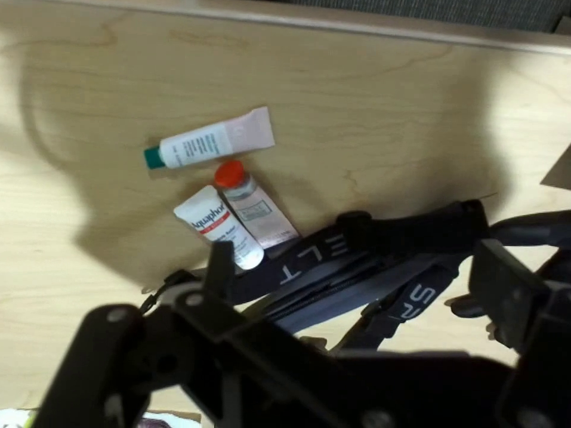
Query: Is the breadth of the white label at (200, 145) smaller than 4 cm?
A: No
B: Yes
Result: B
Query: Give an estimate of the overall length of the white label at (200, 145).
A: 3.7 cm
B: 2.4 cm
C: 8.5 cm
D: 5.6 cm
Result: A
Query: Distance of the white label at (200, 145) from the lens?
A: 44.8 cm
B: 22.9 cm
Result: B
